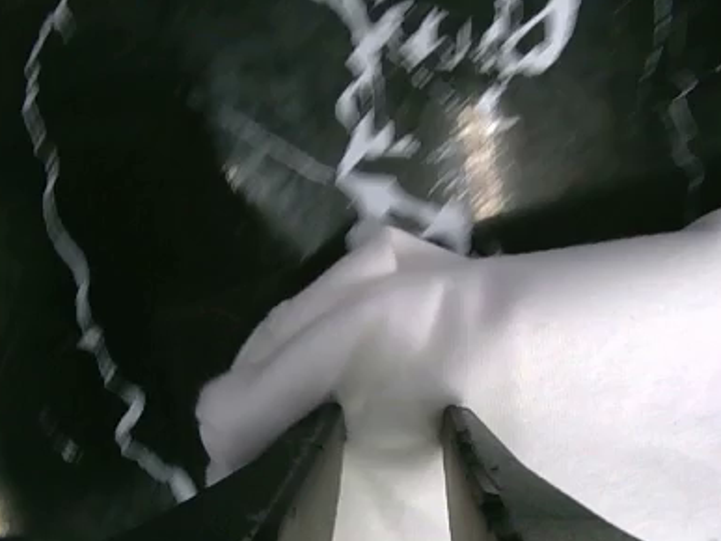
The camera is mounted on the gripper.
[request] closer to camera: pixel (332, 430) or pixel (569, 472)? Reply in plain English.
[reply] Pixel (332, 430) is nearer the lens.
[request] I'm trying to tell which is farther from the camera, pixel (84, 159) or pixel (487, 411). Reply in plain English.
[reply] That's pixel (487, 411).
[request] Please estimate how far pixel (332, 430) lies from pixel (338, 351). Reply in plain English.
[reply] The distance is about 1.8 cm.
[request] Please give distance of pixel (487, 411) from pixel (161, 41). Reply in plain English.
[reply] I'd say 9.4 cm.
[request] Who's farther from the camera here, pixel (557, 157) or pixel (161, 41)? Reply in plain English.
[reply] Looks like pixel (557, 157).
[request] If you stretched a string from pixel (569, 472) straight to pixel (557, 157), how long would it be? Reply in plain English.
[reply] Approximately 7.1 cm.
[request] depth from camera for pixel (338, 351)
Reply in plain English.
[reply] The depth is 14.3 cm.
